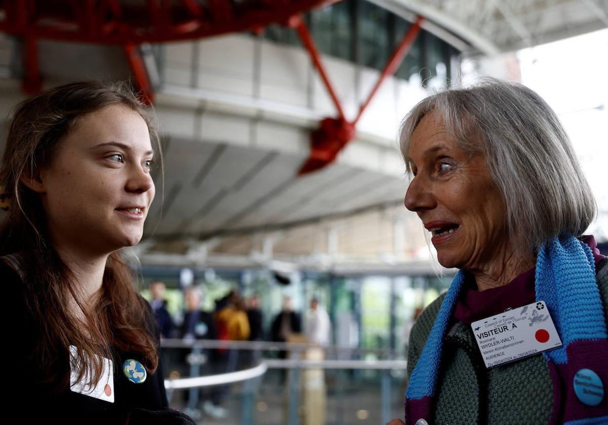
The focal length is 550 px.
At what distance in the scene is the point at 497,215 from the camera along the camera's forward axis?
140 centimetres

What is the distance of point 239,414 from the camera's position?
5516 mm

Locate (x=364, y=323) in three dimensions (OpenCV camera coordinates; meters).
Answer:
(1.75, 3.23, 16.12)

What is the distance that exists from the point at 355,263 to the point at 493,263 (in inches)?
605

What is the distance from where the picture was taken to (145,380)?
147 centimetres

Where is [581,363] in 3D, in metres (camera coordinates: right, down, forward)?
(0.58, 0.32, 1.16)

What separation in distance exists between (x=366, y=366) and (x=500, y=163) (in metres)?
4.89

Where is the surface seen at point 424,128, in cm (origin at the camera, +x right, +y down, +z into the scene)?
(33, -23, 151)

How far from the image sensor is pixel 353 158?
11680 mm

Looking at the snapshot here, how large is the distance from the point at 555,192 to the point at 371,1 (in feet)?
37.1

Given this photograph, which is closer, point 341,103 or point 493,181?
point 493,181

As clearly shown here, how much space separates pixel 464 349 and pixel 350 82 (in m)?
11.3

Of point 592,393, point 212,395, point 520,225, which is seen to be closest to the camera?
point 592,393

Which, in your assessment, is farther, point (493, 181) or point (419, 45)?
point (419, 45)

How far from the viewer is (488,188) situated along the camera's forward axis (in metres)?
1.40

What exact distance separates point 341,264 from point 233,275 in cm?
380

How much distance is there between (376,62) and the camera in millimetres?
12875

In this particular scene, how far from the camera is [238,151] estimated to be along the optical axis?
1073 centimetres

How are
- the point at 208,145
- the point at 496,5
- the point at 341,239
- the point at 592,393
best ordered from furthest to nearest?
the point at 341,239
the point at 496,5
the point at 208,145
the point at 592,393

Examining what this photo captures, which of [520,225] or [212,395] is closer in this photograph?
[520,225]

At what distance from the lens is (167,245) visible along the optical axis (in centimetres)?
2266

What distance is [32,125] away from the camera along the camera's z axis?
142 cm

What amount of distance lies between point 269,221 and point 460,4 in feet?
28.5
